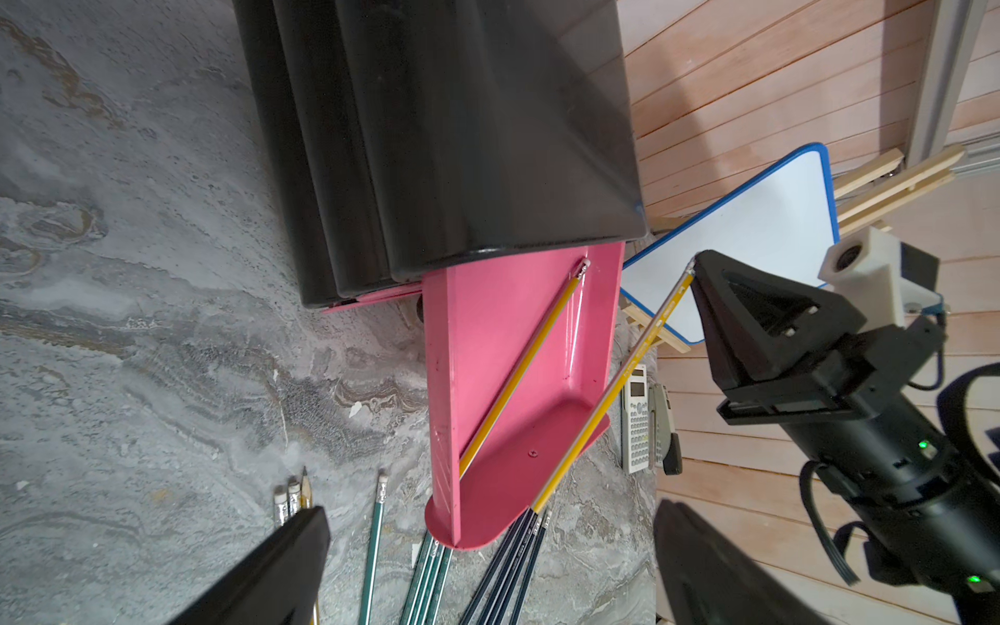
Q1. how much further does the gripper need to advance to be level with the yellow pencil at column 543, row 330
(Unit: inches)
A1. 6.2 inches.

Q2. Does reaching the yellow pencil at column 543, row 330 mean moving the hand left or right?
A2. Right.

